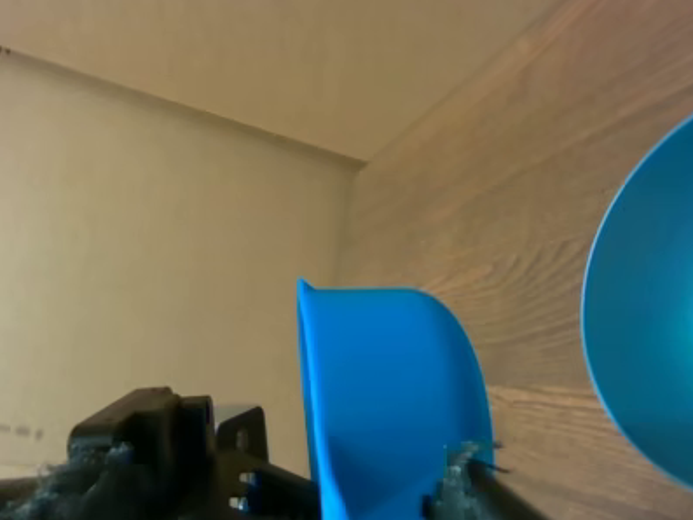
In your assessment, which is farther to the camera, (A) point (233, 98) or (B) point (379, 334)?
(A) point (233, 98)

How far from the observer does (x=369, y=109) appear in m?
0.819

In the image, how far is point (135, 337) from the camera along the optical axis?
0.847 metres

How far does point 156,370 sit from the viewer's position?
2.794 ft

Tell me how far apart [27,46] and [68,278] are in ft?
1.121

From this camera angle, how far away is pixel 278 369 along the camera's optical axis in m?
0.937

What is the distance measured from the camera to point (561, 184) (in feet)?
1.685

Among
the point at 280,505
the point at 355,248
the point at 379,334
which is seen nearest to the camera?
the point at 379,334

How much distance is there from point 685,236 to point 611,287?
4.3cm

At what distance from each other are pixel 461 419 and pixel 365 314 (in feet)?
0.124

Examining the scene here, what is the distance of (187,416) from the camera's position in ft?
0.609

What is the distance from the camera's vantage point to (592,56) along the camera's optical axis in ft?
1.682

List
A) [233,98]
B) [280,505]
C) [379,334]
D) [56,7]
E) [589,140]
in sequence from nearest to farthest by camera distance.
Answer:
[379,334], [280,505], [589,140], [56,7], [233,98]

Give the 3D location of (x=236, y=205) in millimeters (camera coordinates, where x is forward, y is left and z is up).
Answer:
(954, 189, 93)

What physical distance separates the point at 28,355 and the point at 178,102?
1.460ft

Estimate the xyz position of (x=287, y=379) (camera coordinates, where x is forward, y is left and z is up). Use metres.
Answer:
(0.942, 0.101, -0.200)

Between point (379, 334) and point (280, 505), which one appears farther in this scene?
point (280, 505)

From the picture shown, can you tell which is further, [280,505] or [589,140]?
[589,140]

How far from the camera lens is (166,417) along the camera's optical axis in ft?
0.556

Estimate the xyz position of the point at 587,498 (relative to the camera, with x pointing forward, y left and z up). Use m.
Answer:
(0.408, -0.166, -0.166)

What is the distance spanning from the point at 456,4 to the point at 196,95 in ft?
1.372

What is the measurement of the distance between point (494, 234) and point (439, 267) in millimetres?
108

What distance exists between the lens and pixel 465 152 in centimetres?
68.6
